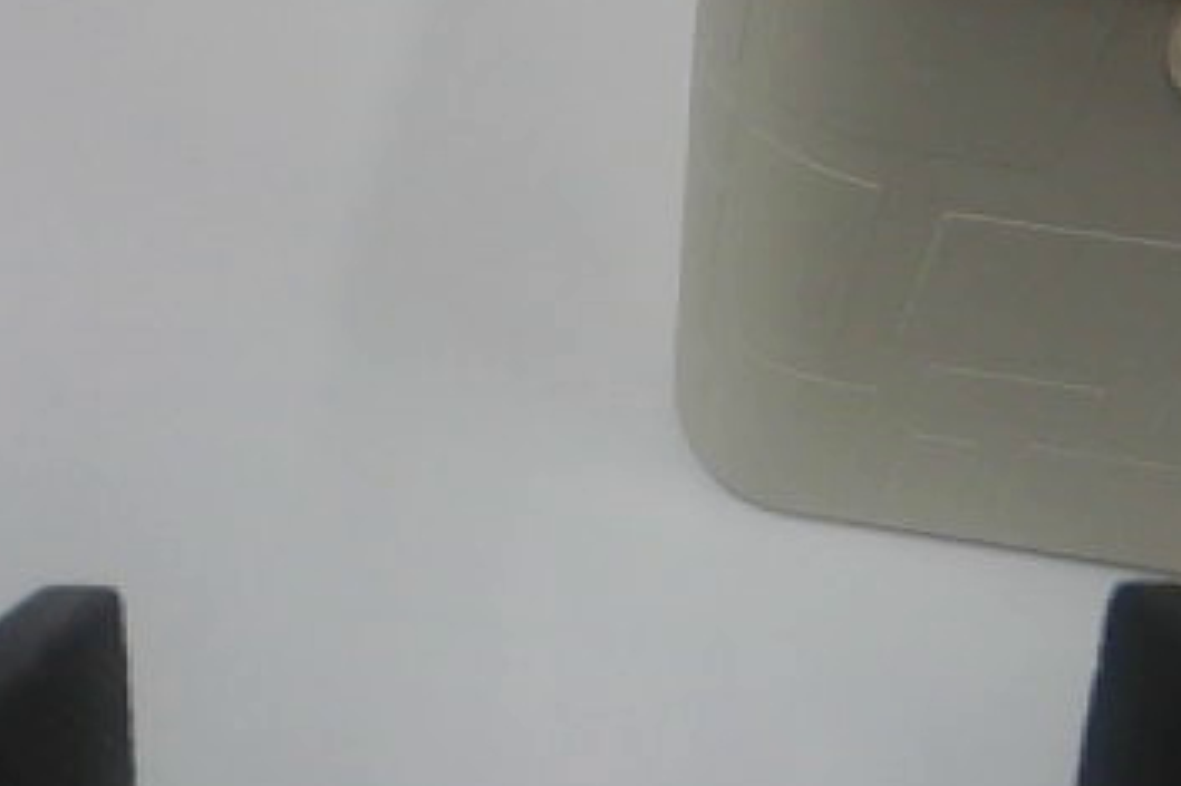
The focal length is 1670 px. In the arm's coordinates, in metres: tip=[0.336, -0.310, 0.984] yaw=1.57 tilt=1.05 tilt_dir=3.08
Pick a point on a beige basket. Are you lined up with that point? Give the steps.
Beige basket: at (1112, 329)
Going straight down, the gripper lands: below the image
Offset right in the image ≈ 0.115 m
Offset up in the image ≈ 0.143 m
Image right, in the arm's axes = (cos(yaw), sin(yaw)) = (cos(1.57), sin(1.57)) = (0.001, 1.000)
Image up, in the arm's axes = (-sin(yaw), cos(yaw)) = (-1.000, 0.001)
Move = offset right × image right + offset up × image up = 0.115 × (0.001, 1.000) + 0.143 × (-1.000, 0.001) = (-0.143, 0.115) m
Target = tip + move = (0.336, -0.310) + (-0.143, 0.115) = (0.193, -0.195) m
Distance to move = √((-0.143)² + 0.115²) = 0.184 m
Lined up (within 0.02 m)? 0.184 ≥ 0.02, so no
